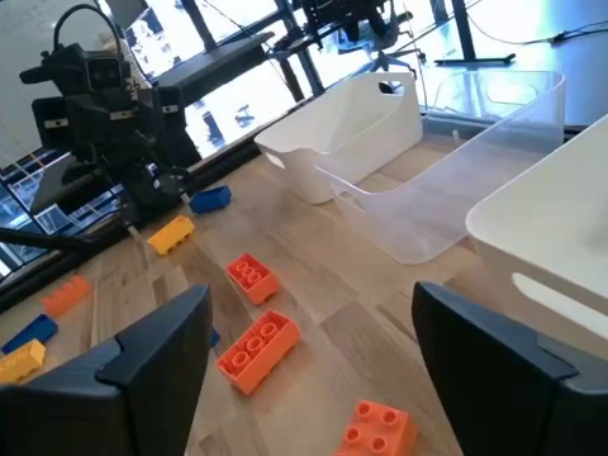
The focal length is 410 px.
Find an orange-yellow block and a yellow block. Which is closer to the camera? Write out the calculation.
Orange-yellow block: at (380, 432), depth ≈ 22.6 cm
Yellow block: at (166, 238), depth ≈ 59.8 cm
Depths: 22.6 < 59.8
Closer: orange-yellow block
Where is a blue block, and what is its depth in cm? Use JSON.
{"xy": [212, 200], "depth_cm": 64.2}
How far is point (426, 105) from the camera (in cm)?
55.4
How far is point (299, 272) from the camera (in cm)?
41.7
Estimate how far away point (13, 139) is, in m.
2.65
